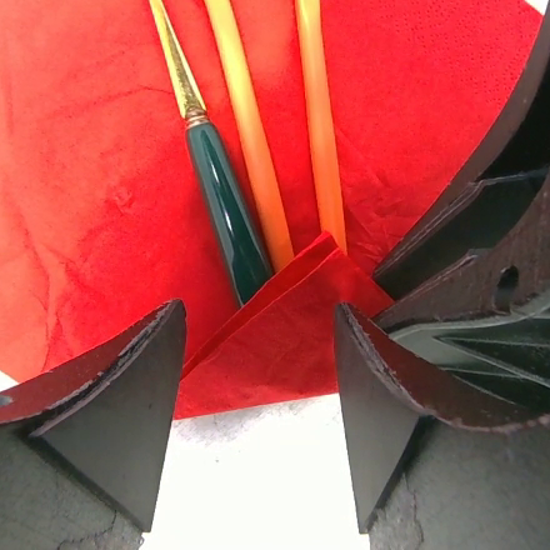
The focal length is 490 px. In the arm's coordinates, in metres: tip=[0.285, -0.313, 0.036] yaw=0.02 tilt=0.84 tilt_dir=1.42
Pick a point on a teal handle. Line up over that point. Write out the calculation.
Teal handle: at (239, 243)
Going straight down, the gripper lands at: (260, 312)
Offset right in the image ≈ -0.006 m
Offset up in the image ≈ 0.020 m
Image right, in the arm's axes = (cos(yaw), sin(yaw)) = (cos(0.02), sin(0.02)) = (1.000, 0.020)
Image up, in the arm's axes = (-sin(yaw), cos(yaw)) = (-0.020, 1.000)
Move = offset right * image right + offset up * image up = -0.006 * (1.000, 0.020) + 0.020 * (-0.020, 1.000) = (-0.006, 0.020) m
Target = tip + move = (0.285, -0.313) + (-0.006, 0.020) = (0.279, -0.293) m
Length of the move = sqrt((-0.006)^2 + 0.020^2) = 0.021 m
Lined up to begin with (within 0.02 m)? 0.021 >= 0.02, so no
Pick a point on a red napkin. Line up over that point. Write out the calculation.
Red napkin: at (43, 211)
Going straight down, the gripper lands at: (260, 312)
Offset right in the image ≈ -0.066 m
Offset up in the image ≈ 0.030 m
Image right, in the arm's axes = (cos(yaw), sin(yaw)) = (cos(0.02), sin(0.02)) = (1.000, 0.020)
Image up, in the arm's axes = (-sin(yaw), cos(yaw)) = (-0.020, 1.000)
Move = offset right * image right + offset up * image up = -0.066 * (1.000, 0.020) + 0.030 * (-0.020, 1.000) = (-0.067, 0.029) m
Target = tip + move = (0.285, -0.313) + (-0.067, 0.029) = (0.218, -0.284) m
Length of the move = sqrt((-0.067)^2 + 0.029^2) = 0.073 m
Lined up to begin with (within 0.02 m)? 0.073 >= 0.02, so no
